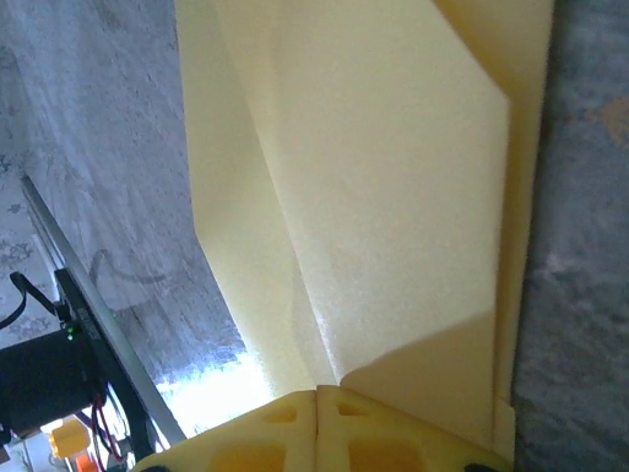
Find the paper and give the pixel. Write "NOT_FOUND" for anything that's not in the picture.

397,183

